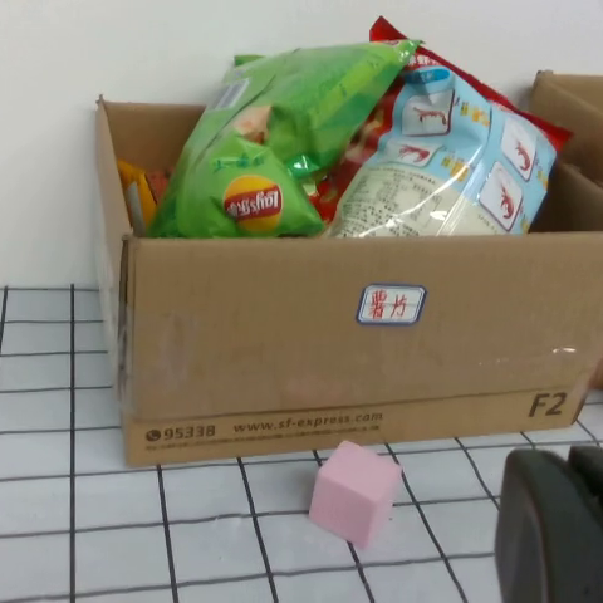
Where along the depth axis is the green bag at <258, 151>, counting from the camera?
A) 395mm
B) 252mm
A)
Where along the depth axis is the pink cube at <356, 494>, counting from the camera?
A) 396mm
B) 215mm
A)
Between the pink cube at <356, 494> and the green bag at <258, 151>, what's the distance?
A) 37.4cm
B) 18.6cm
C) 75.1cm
B)
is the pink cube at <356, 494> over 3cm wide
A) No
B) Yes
B)
